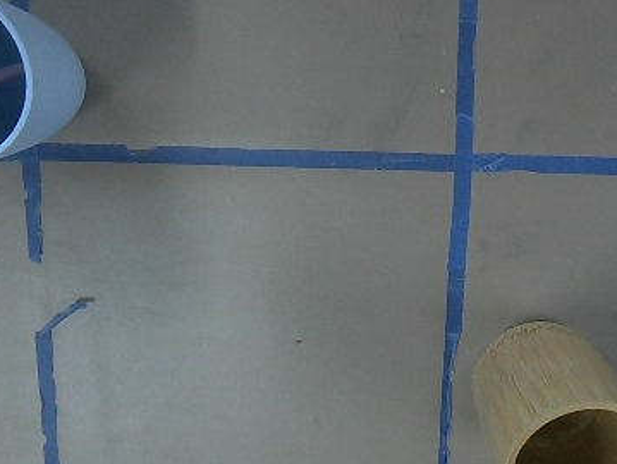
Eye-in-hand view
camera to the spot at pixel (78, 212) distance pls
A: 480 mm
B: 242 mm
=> A
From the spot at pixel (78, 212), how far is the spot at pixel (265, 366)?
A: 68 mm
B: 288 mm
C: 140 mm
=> C
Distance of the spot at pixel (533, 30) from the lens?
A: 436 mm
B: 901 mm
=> A
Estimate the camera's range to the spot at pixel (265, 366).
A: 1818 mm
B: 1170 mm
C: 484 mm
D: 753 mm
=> C
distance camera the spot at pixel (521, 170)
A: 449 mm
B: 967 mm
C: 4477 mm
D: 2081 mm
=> A
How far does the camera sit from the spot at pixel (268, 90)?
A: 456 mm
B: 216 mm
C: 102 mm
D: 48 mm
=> A
